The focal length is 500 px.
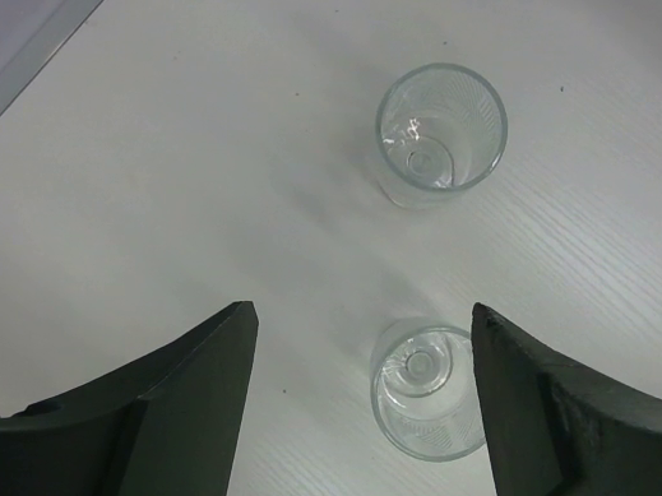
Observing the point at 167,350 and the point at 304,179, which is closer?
the point at 167,350

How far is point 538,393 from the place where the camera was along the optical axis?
0.289ft

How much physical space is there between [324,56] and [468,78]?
15.1cm

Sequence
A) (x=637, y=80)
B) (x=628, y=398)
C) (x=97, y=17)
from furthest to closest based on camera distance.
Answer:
(x=97, y=17)
(x=637, y=80)
(x=628, y=398)

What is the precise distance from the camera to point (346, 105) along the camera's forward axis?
0.37 metres

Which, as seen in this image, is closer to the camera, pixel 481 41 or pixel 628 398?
pixel 628 398

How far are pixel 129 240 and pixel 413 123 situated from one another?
8.89 inches

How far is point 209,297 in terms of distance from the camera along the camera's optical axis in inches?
14.43

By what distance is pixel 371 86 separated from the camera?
0.37m

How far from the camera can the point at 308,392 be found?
35.8cm

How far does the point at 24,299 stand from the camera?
0.38m

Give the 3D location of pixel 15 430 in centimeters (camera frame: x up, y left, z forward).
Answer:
(-2.0, 3.5, 5.6)

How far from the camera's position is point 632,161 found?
0.35m

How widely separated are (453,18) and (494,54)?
0.04 metres

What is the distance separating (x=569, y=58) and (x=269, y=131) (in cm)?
22.9

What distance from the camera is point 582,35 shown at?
0.36 metres

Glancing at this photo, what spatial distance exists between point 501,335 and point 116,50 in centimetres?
37.6

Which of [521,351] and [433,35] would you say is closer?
[521,351]

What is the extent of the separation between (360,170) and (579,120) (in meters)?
0.17

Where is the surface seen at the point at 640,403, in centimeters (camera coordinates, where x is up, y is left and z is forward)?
(-2.5, -4.9, 7.5)

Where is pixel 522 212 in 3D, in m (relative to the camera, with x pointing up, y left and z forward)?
(0.026, -0.139, 0.356)

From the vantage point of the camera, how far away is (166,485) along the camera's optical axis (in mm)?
87

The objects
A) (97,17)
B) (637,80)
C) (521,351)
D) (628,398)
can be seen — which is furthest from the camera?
(97,17)
